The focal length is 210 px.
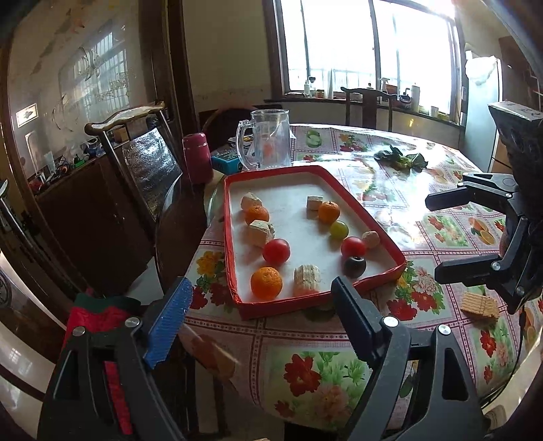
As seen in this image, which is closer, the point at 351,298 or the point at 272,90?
the point at 351,298

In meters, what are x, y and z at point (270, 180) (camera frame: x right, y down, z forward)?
(0.021, -0.087, 0.433)

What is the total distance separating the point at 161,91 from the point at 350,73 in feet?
5.477

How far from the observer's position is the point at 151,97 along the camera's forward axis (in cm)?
130.6

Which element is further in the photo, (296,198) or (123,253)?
(123,253)

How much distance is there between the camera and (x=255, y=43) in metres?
1.314

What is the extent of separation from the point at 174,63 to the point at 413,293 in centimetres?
206.3

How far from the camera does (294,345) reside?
0.578 ft

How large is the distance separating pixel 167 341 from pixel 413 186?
21.30 inches

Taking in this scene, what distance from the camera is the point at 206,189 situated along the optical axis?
1.724 ft

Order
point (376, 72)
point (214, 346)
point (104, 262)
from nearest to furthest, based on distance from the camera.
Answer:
point (214, 346) → point (104, 262) → point (376, 72)

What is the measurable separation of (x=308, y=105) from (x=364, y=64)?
738mm

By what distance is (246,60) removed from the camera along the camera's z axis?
55.89 inches

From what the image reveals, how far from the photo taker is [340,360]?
155mm

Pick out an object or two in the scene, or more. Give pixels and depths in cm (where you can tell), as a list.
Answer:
- red-rimmed tray (234, 285): 22.0 cm
- clear glass mug (266, 139)
- blue box (225, 161): 49.1 cm
- dark plum (354, 266): 21.9 cm
- maroon flask (198, 157): 51.5 cm
- wafer (479, 305)

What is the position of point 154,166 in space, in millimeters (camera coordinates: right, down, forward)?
(-385, -202, 670)

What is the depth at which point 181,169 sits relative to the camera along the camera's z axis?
86.8cm

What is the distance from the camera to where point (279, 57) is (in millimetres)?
1366
